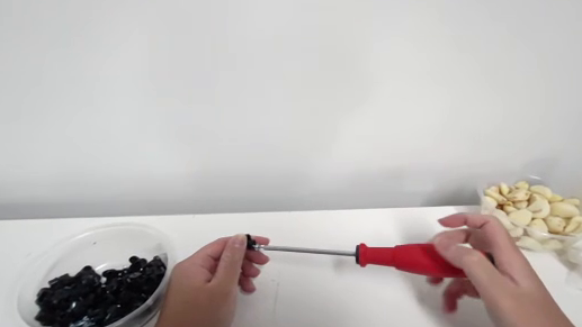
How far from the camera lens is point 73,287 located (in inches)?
14.75

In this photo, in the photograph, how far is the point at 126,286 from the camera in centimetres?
37.9

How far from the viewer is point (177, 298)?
33.8cm

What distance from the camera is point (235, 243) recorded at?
38.7 cm

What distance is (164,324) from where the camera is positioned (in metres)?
0.327

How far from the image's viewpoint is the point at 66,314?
1.193ft

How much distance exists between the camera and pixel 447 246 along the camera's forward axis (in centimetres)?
30.7

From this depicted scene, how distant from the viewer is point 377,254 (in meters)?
0.353

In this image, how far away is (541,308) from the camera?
285mm
